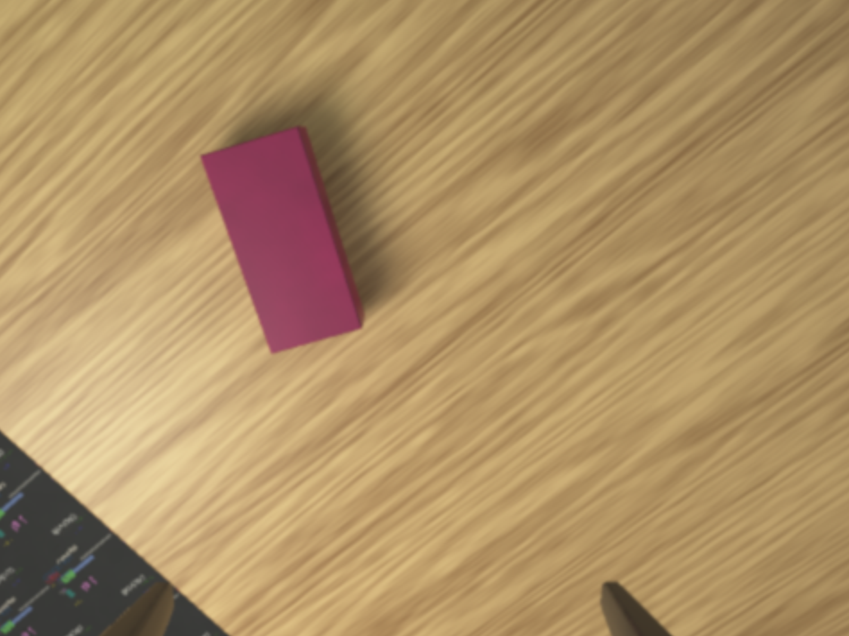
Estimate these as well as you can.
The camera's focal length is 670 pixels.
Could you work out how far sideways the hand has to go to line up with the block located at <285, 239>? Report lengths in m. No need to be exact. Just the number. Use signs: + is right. -0.06
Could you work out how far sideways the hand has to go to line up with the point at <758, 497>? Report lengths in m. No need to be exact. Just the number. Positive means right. 0.23
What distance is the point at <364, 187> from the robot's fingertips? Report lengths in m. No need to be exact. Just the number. 0.26
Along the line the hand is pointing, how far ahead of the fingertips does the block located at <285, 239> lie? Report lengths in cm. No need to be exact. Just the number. 22
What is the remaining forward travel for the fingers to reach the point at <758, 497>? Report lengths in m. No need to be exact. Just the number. 0.25
